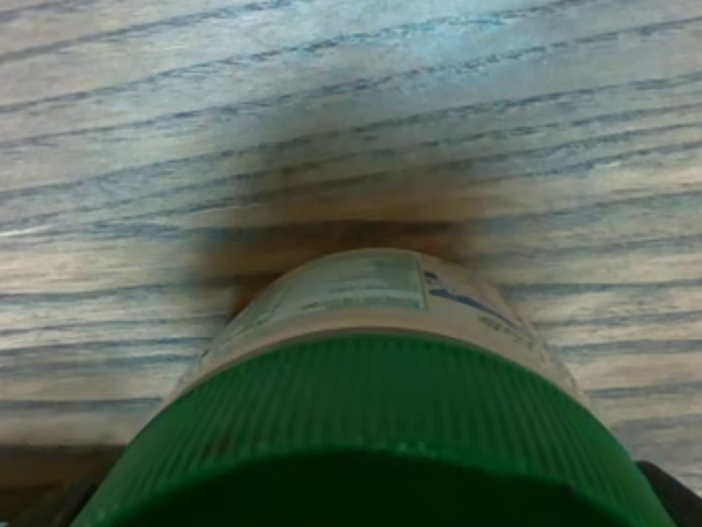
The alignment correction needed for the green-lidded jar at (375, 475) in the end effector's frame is 0.000 metres left and 0.033 metres up.
